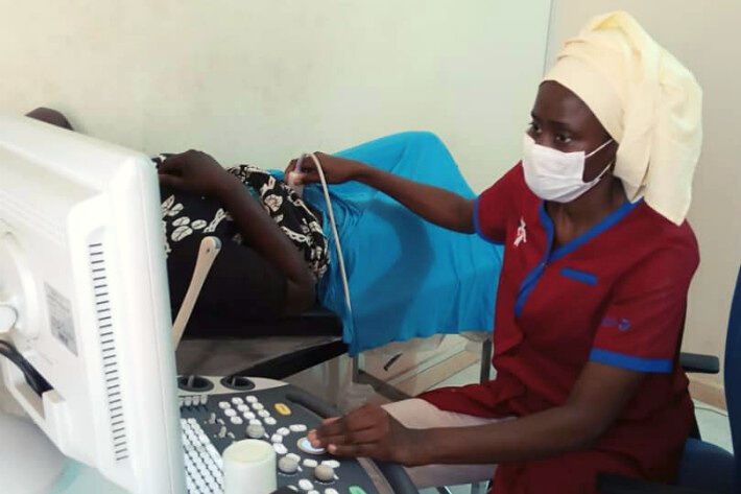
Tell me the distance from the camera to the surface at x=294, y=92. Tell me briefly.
I'd estimate 9.2 feet.
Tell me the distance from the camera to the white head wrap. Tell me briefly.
I'd estimate 6.0 feet.
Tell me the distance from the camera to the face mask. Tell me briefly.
I'd estimate 6.3 feet.
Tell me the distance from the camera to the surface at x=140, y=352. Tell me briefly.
I'd estimate 4.2 feet.
